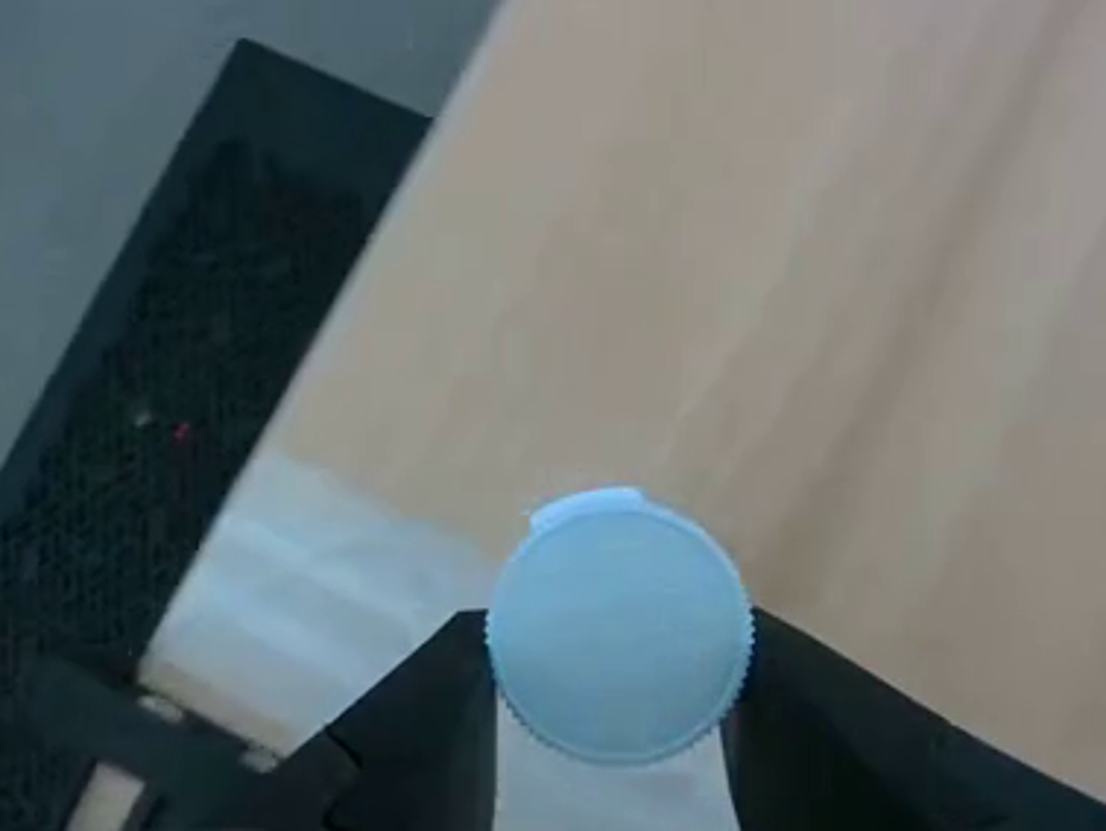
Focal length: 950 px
Input: The blue lid — depth in metres?
Output: 0.09
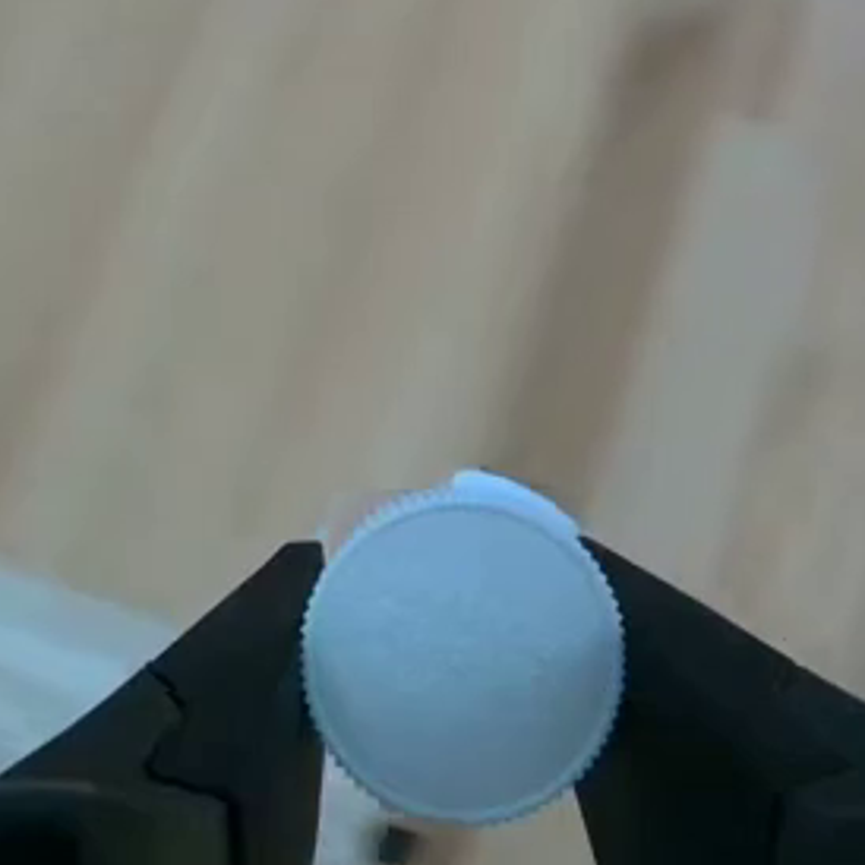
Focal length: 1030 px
Input: The bottle — depth in metres?
Output: 0.08
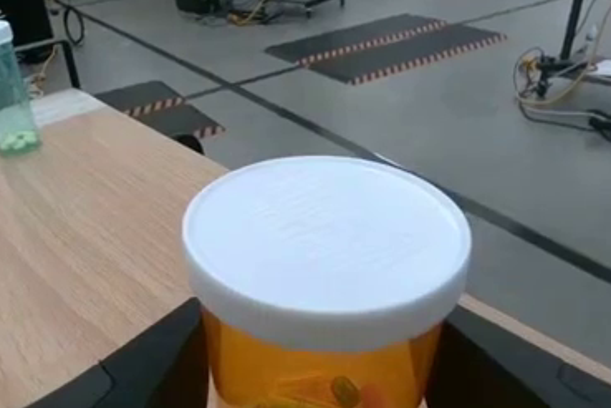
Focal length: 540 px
Input: The white cap — depth in metres?
Output: 0.09
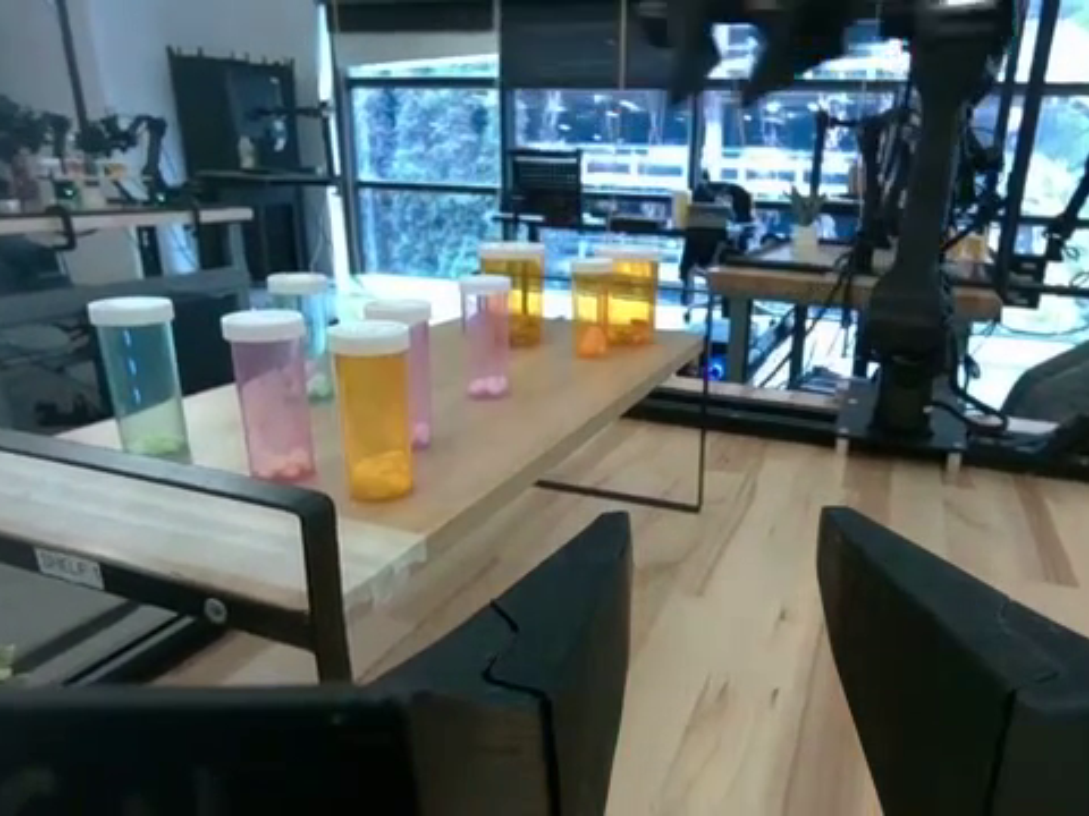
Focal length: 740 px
Input: The medicine bottles — depth in metres?
Output: 0.25
